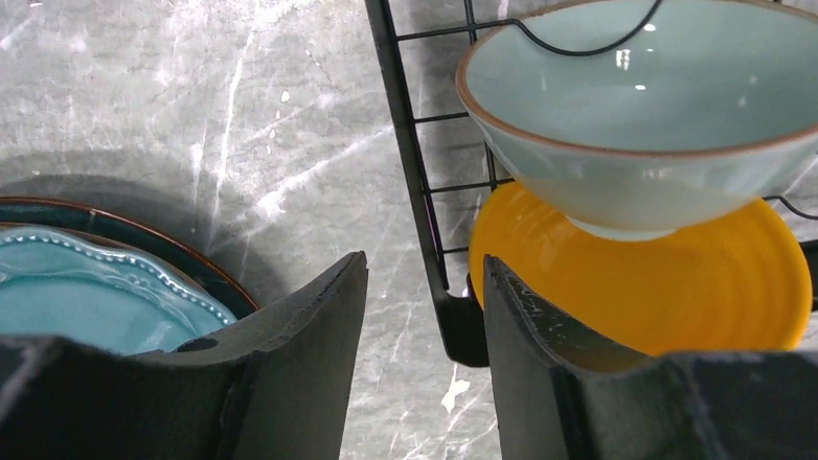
Locate the pale green bowl seen at x=734, y=101 first; is the teal plate seen at x=90, y=293 on its left or right side in the image?
Answer: left
To reach the teal plate seen at x=90, y=293 in this image, which way should the pale green bowl seen at x=734, y=101 go vertically?
Answer: down
